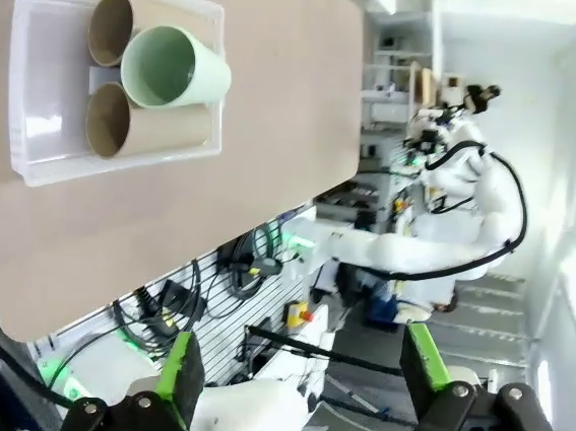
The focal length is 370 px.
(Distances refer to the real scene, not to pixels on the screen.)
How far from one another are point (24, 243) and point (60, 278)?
66 millimetres

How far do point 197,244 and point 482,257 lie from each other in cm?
79.8

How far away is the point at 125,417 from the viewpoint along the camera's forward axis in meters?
0.090

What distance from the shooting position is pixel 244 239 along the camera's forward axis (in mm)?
933

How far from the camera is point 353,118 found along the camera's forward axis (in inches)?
44.03

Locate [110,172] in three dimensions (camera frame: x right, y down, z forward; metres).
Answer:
(-0.223, -0.054, 0.424)

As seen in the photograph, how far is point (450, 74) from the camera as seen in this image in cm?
409.2

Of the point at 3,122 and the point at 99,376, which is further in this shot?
the point at 99,376

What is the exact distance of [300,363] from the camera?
1265mm

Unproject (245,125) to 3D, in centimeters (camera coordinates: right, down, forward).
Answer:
(-7.8, -16.5, 65.5)

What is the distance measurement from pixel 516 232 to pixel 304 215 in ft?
2.260

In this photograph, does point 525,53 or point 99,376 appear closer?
point 99,376

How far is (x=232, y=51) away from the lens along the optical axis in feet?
1.913

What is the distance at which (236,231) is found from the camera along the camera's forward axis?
2.244ft

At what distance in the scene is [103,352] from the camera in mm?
547

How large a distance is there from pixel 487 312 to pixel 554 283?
4.063 feet

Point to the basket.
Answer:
[28,128]

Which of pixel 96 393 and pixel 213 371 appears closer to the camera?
pixel 96 393

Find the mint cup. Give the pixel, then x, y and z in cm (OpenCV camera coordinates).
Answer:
(176, 67), at (-12.9, -17.2, 39.0)
